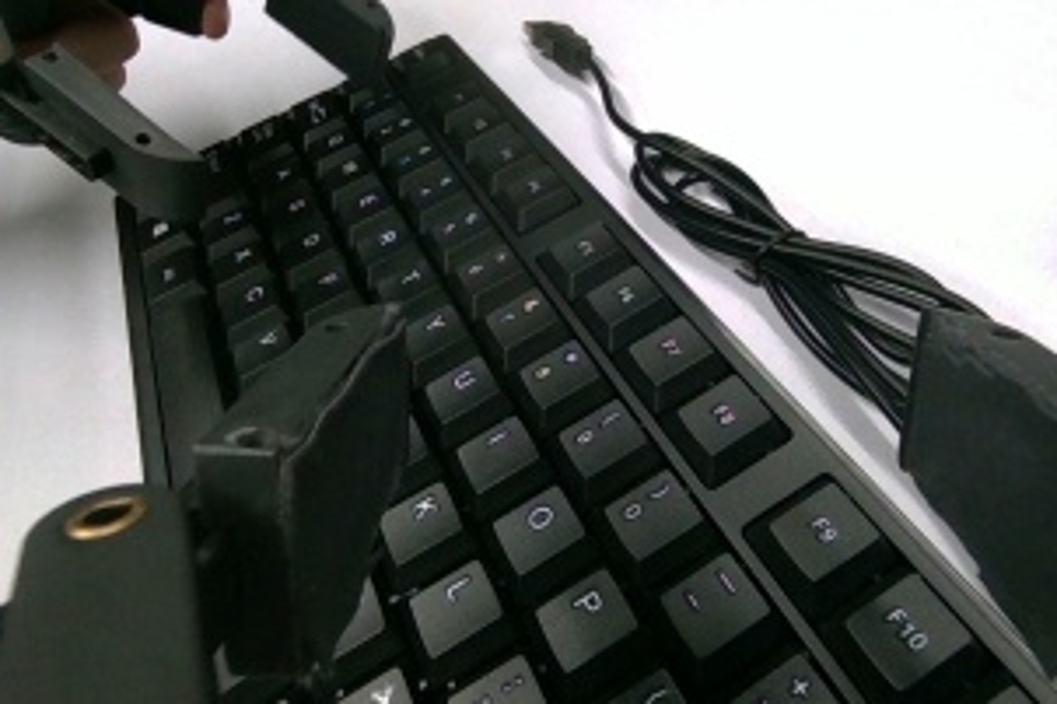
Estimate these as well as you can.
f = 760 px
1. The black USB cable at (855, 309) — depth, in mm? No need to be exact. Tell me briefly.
172 mm or so.
